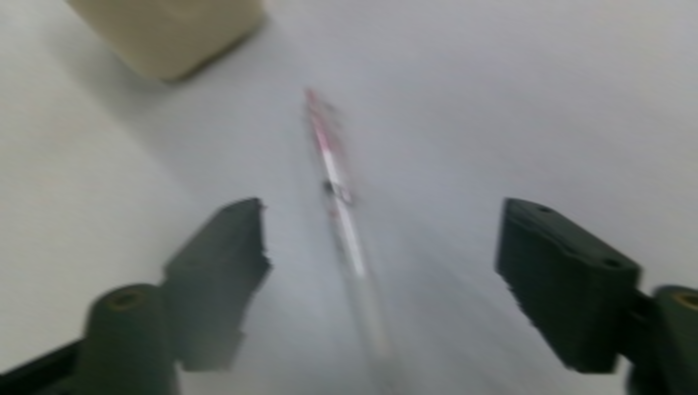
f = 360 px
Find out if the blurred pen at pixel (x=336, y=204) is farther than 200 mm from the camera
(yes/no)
No.
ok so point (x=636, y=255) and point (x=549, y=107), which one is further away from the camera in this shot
Point (x=549, y=107).
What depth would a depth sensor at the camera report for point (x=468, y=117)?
Approx. 170 mm.
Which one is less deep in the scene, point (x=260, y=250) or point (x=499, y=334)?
Point (x=260, y=250).
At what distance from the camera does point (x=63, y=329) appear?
Approx. 150 mm.
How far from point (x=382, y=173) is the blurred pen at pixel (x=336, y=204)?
Approx. 25 mm.
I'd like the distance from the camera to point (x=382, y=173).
Approx. 163 mm.
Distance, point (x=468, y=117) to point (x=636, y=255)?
Approx. 89 mm.
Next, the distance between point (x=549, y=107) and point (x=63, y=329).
Approx. 238 mm.
